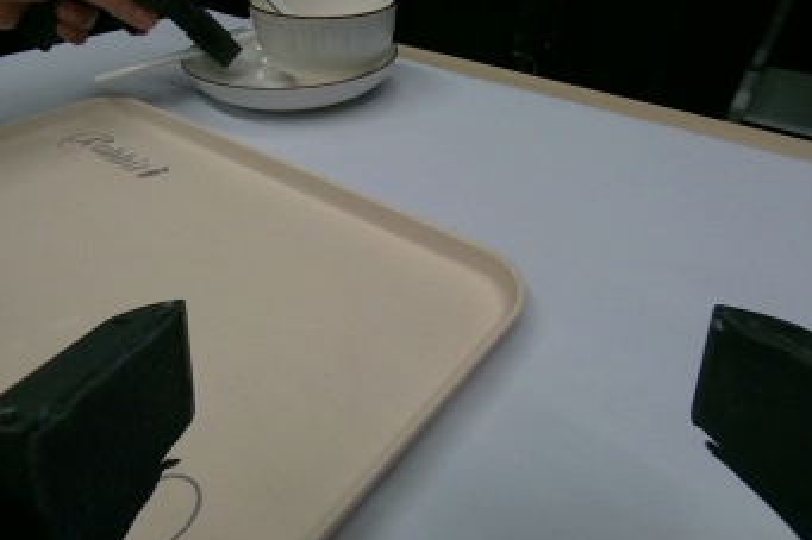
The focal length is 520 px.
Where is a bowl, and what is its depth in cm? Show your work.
Pixel: (329, 41)
Edge pixels: (258, 36), (391, 36)
Span in pixels = 391 - 258 = 133 px
Physical span ≈ 10.5 cm
Depth = focal length * physical span / span in pixels = 520 * 10.5 / 133 = 41.1 cm
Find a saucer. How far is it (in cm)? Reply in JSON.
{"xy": [310, 93], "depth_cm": 38.4}
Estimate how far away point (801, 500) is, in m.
0.071
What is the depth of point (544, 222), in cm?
29.2
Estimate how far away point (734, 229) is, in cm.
28.6
